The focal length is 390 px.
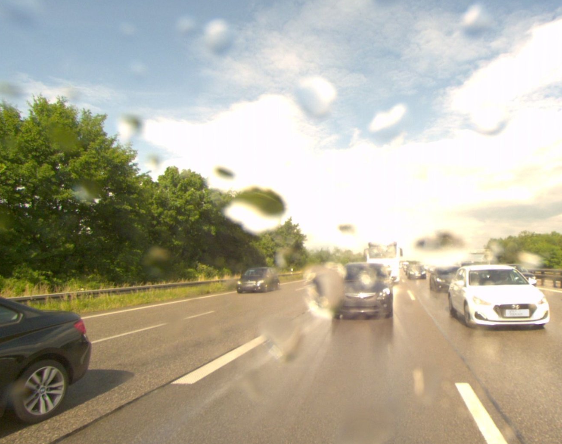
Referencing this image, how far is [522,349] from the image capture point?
6340 millimetres

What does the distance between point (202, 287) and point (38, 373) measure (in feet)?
73.2

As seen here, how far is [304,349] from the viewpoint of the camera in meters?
7.66

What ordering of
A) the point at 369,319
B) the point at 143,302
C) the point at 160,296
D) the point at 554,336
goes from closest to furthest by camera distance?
1. the point at 554,336
2. the point at 369,319
3. the point at 143,302
4. the point at 160,296

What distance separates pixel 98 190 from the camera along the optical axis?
74.1ft

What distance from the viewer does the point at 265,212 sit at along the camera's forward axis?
41457 millimetres

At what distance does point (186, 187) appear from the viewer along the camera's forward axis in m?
31.8

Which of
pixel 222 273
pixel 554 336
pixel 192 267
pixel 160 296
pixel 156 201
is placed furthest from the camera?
pixel 222 273

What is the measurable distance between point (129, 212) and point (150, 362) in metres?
18.8

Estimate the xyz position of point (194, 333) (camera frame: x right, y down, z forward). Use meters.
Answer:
(-2.14, 2.91, 10.54)

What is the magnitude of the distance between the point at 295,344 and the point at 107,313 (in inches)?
431

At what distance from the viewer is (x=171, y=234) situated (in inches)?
1395

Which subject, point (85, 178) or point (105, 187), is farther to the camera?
point (105, 187)

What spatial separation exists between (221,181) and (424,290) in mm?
21415

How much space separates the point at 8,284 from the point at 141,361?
44.4 feet

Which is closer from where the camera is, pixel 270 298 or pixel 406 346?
pixel 406 346

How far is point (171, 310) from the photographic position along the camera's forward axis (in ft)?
54.5

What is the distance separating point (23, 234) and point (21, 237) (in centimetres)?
134

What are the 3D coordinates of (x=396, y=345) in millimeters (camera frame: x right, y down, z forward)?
(2385, 2533, 7564)

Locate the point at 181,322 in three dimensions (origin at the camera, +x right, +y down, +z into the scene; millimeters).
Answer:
(-2923, 3128, 12597)

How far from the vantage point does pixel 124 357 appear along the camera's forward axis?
8009 millimetres

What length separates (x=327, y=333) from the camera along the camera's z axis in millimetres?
9379

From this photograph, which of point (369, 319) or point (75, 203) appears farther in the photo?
point (75, 203)
